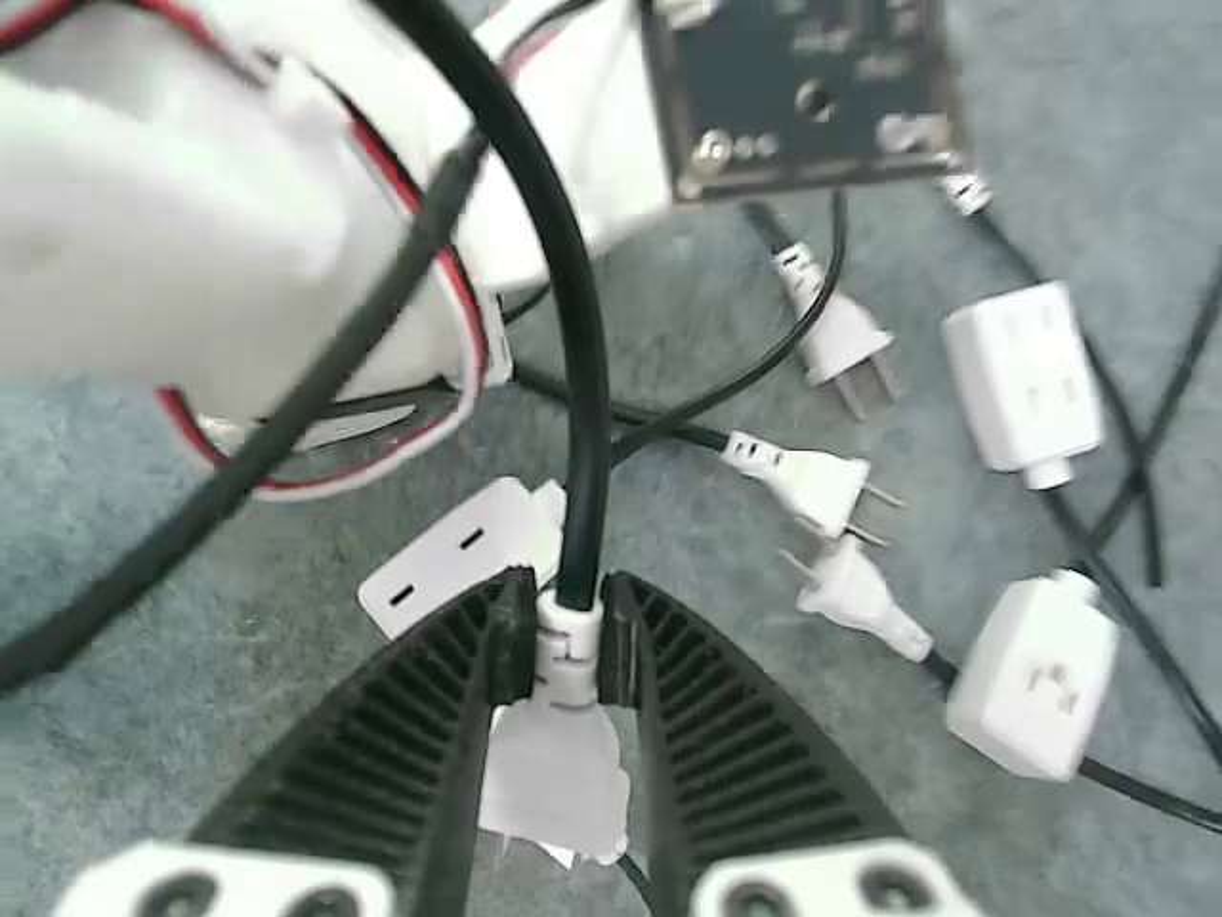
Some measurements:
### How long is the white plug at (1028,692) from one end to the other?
5.8 cm

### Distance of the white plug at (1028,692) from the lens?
23.0 cm

